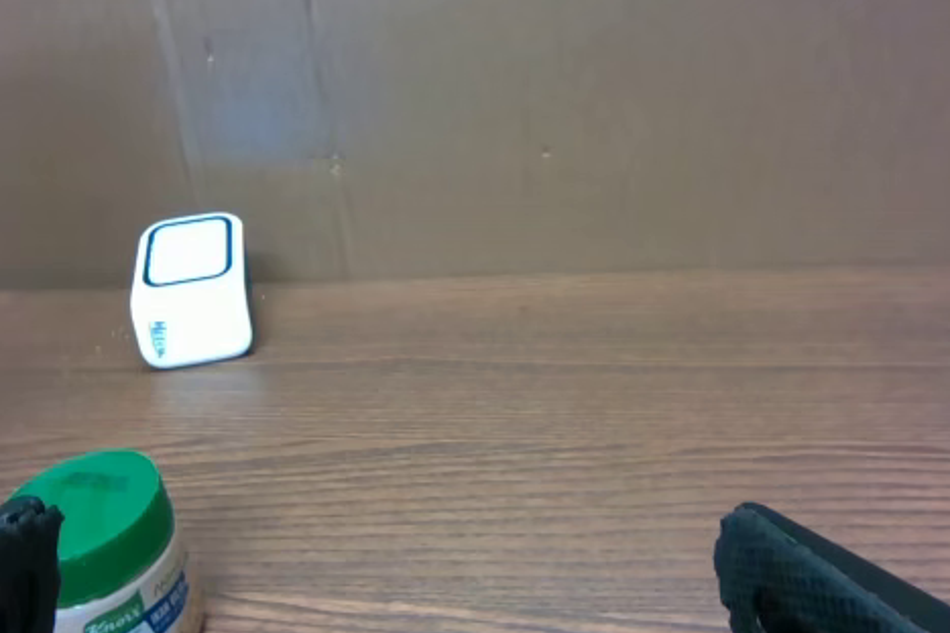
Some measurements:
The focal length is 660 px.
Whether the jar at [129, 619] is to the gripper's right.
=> No
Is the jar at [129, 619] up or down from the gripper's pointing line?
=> The gripper should go down.
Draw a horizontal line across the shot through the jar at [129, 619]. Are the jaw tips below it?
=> No.
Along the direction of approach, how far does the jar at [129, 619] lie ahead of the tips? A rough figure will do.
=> That'd be 11 cm.
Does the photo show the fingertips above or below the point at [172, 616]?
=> The fingertips appear above the point at [172, 616] in the photo.
